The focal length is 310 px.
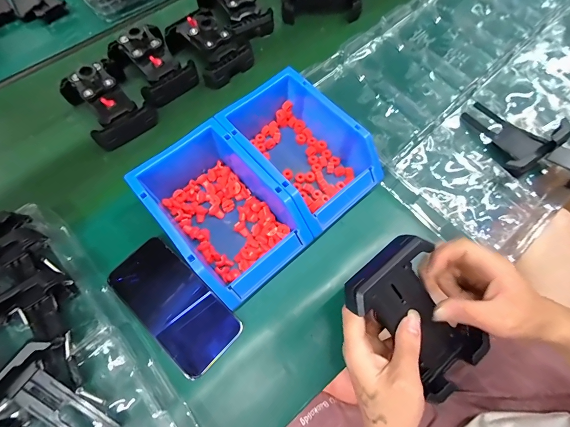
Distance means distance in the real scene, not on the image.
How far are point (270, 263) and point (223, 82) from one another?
1.023ft

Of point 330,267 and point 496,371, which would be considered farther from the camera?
point 496,371

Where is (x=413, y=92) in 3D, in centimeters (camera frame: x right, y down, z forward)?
(19.9, -18.8, 47.4)

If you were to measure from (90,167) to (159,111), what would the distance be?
129 mm

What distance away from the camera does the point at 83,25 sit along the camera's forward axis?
543mm

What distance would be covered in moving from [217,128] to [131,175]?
0.11 meters

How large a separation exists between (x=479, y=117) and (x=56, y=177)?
629mm

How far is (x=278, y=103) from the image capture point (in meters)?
0.43

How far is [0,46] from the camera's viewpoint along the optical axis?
541mm

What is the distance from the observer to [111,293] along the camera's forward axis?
0.35 meters

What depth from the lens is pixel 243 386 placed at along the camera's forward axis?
1.066 ft

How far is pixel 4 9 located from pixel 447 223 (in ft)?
2.69

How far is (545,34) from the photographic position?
51.0 cm

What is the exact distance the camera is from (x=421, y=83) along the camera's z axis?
1.570 ft

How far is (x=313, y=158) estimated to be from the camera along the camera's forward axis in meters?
0.42

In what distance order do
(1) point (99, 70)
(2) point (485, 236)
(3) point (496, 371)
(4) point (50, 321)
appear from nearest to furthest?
1. (4) point (50, 321)
2. (2) point (485, 236)
3. (1) point (99, 70)
4. (3) point (496, 371)

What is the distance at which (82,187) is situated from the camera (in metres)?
0.43

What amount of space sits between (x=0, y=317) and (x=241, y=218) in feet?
0.92

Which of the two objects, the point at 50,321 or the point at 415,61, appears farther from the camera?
the point at 415,61

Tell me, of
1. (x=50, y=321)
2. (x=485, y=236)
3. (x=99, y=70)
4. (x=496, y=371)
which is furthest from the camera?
(x=496, y=371)

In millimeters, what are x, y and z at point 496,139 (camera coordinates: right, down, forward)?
(295, -103, 426)

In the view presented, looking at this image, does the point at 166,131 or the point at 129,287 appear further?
the point at 166,131

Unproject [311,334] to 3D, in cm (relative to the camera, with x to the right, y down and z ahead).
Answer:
(3.0, 14.0, 35.4)
